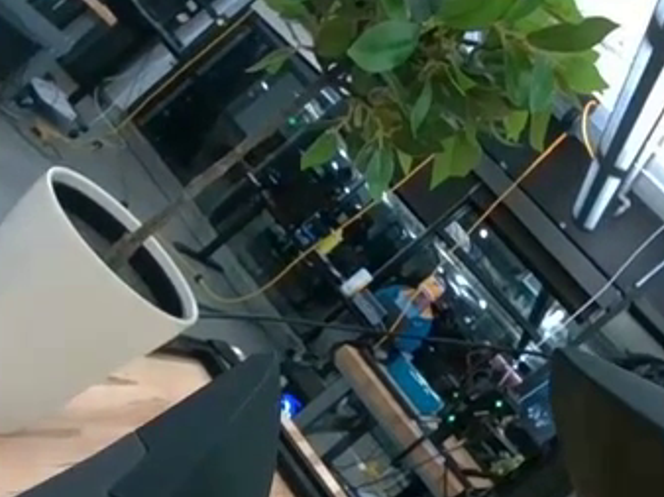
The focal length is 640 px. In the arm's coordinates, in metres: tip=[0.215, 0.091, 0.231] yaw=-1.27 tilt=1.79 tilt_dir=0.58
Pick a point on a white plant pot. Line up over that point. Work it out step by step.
White plant pot: at (44, 309)
Where the gripper would land: below the picture
Gap right in the picture ≈ -0.119 m
Gap up in the picture ≈ 0.258 m
Picture right, in the arm's axes = (cos(yaw), sin(yaw)) = (cos(-1.27), sin(-1.27)) = (0.296, -0.955)
Picture up, in the arm's axes = (-sin(yaw), cos(yaw)) = (0.955, 0.296)
Move = gap right * picture right + gap up * picture up = -0.119 * (0.296, -0.955) + 0.258 * (0.955, 0.296) = (0.211, 0.190) m
Target = tip + move = (0.215, 0.091) + (0.211, 0.190) = (0.426, 0.281) m
Distance to move = sqrt(0.211^2 + 0.190^2) = 0.284 m
Lined up before moving (within 0.02 m)? 0.284 >= 0.02, so no
